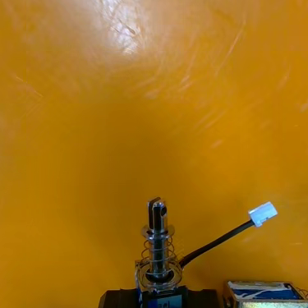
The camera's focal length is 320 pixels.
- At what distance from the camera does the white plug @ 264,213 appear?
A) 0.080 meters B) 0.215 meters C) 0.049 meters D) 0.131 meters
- D
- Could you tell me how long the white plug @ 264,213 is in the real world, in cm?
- 1.0 centimeters.
